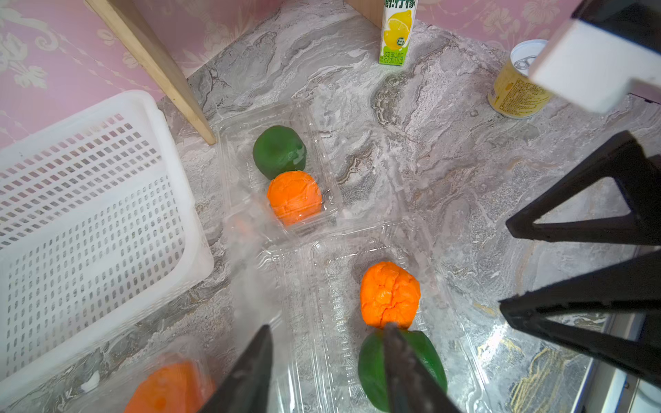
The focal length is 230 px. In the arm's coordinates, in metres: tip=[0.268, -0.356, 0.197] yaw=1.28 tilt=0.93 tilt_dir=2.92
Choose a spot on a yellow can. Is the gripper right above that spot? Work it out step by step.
Yellow can: pixel (517, 98)
Going straight down, the gripper lands at: (343, 327)
Gap right in the picture ≈ 0.250 m
Gap up in the picture ≈ 0.267 m
Picture right, in the arm's axes = (cos(yaw), sin(yaw)) = (cos(1.28), sin(1.28)) = (0.287, 0.958)
Picture up, in the arm's axes = (-sin(yaw), cos(yaw)) = (-0.958, 0.287)
Move = gap right · picture right + gap up · picture up = 0.250 · (0.287, 0.958) + 0.267 · (-0.958, 0.287) = (-0.184, 0.316) m
Target = tip + move = (0.268, -0.356) + (-0.184, 0.316) = (0.084, -0.040) m
Length of the move = √((-0.184)² + 0.316²) = 0.366 m
Lined up (within 0.02 m)? 0.366 ≥ 0.02, so no
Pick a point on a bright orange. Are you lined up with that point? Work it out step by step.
Bright orange: pixel (389, 287)
Going straight down, the gripper lands at: (343, 327)
Gap right in the picture ≈ 0.048 m
Gap up in the picture ≈ 0.033 m
Picture right, in the arm's axes = (cos(yaw), sin(yaw)) = (cos(1.28), sin(1.28)) = (0.287, 0.958)
Picture up, in the arm's axes = (-sin(yaw), cos(yaw)) = (-0.958, 0.287)
Move = gap right · picture right + gap up · picture up = 0.048 · (0.287, 0.958) + 0.033 · (-0.958, 0.287) = (-0.018, 0.055) m
Target = tip + move = (0.268, -0.356) + (-0.018, 0.055) = (0.250, -0.301) m
Length of the move = √((-0.018)² + 0.055²) = 0.058 m
Lined up (within 0.02 m)? 0.058 ≥ 0.02, so no
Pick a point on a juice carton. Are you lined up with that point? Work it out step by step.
Juice carton: pixel (398, 16)
Going straight down, the gripper lands at: (343, 327)
Gap right in the picture ≈ 0.096 m
Gap up in the picture ≈ 0.390 m
Picture right, in the arm's axes = (cos(yaw), sin(yaw)) = (cos(1.28), sin(1.28)) = (0.287, 0.958)
Picture up, in the arm's axes = (-sin(yaw), cos(yaw)) = (-0.958, 0.287)
Move = gap right · picture right + gap up · picture up = 0.096 · (0.287, 0.958) + 0.390 · (-0.958, 0.287) = (-0.346, 0.204) m
Target = tip + move = (0.268, -0.356) + (-0.346, 0.204) = (-0.078, -0.152) m
Length of the move = √((-0.346)² + 0.204²) = 0.402 m
Lined up (within 0.02 m)? 0.402 ≥ 0.02, so no
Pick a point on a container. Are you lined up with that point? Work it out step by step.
Container: pixel (104, 248)
Going straight down, the gripper lands at: (343, 327)
Gap right in the picture ≈ -0.333 m
Gap up in the picture ≈ 0.091 m
Picture right, in the arm's axes = (cos(yaw), sin(yaw)) = (cos(1.28), sin(1.28)) = (0.287, 0.958)
Picture up, in the arm's axes = (-sin(yaw), cos(yaw)) = (-0.958, 0.287)
Move = gap right · picture right + gap up · picture up = -0.333 · (0.287, 0.958) + 0.091 · (-0.958, 0.287) = (-0.183, -0.293) m
Target = tip + move = (0.268, -0.356) + (-0.183, -0.293) = (0.085, -0.649) m
Length of the move = √((-0.183)² + (-0.293)²) = 0.345 m
Lined up (within 0.02 m)? 0.345 ≥ 0.02, so no
